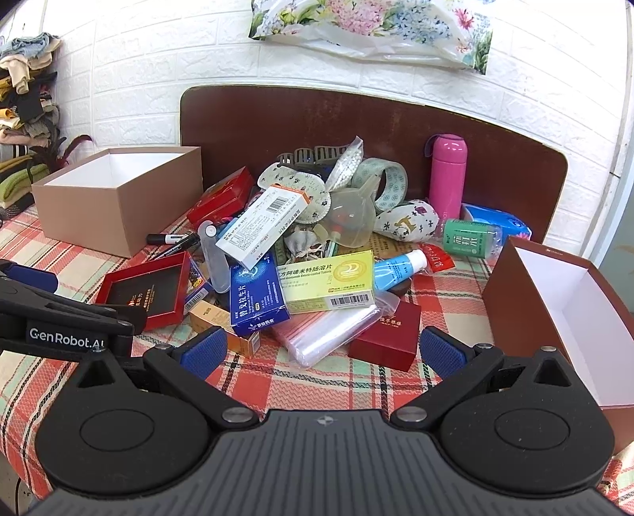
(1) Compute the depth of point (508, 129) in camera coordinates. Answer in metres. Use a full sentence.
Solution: Looking through the camera, point (508, 129) is about 0.475 m away.
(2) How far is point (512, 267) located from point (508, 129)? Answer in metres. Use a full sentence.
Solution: The distance separating point (512, 267) and point (508, 129) is roughly 0.336 m.
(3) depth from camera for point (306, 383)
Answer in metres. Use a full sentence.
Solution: Point (306, 383) is at a depth of 0.273 m.
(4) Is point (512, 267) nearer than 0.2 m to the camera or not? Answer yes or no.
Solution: No.
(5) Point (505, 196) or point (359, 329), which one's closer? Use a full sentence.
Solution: Looking at point (359, 329) and point (505, 196), what sits nearer the lens is point (359, 329).
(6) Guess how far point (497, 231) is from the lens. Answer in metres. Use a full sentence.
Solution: The distance between the lens and point (497, 231) is 0.419 m.
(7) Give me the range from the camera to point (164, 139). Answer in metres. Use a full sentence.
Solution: The depth of point (164, 139) is 0.583 m.
